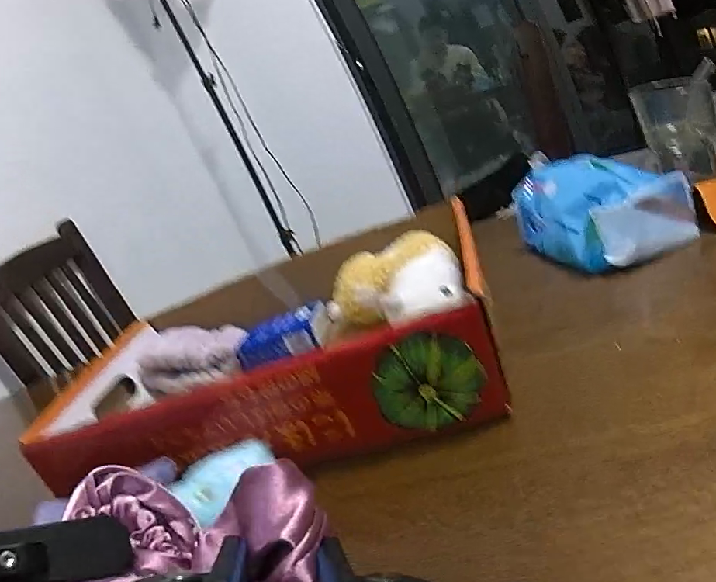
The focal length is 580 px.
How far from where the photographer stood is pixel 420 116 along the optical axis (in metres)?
1.90

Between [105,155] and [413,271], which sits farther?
[105,155]

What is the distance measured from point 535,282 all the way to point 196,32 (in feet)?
5.35

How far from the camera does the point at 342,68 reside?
1.78m

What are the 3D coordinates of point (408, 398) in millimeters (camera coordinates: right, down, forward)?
(26, 54, 288)

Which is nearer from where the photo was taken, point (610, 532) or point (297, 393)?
point (610, 532)

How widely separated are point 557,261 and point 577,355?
0.15 meters

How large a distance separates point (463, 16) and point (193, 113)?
0.96 m

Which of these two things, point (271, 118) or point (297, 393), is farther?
point (271, 118)

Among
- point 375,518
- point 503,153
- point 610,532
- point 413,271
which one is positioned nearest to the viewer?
point 610,532

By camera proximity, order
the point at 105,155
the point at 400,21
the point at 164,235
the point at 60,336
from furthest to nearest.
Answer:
the point at 400,21
the point at 164,235
the point at 105,155
the point at 60,336

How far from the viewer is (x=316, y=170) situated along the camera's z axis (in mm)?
1881

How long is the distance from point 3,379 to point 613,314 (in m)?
1.02

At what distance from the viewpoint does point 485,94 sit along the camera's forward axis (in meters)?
1.86

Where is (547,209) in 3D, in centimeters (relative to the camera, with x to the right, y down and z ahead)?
(15.2, -7.0, 44.8)

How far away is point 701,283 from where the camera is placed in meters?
0.34

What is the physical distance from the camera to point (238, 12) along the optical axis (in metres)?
1.70

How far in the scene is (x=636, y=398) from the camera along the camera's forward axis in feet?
0.86

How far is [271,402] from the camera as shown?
0.30 meters

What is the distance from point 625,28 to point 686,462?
3214 millimetres

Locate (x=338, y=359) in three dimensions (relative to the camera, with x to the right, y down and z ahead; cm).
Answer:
(-1.0, 3.4, 28.2)

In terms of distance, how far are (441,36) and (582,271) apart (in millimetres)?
1620

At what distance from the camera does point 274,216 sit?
1.80 meters
